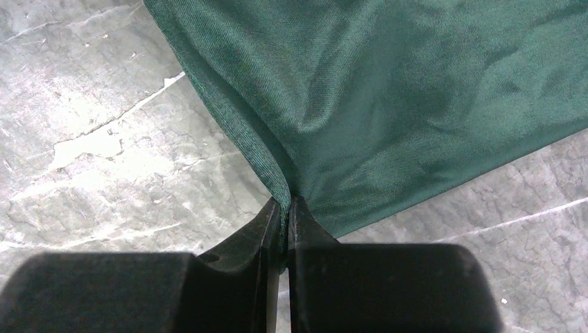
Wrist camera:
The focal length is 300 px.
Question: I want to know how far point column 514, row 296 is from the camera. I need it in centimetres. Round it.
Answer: about 18 centimetres

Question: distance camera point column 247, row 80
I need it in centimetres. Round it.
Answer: about 14 centimetres

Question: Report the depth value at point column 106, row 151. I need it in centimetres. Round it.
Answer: about 14 centimetres

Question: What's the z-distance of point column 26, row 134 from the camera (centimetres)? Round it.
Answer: about 13 centimetres

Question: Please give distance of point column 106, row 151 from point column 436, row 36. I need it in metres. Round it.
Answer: about 0.17 metres

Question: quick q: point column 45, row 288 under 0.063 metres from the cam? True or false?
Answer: true

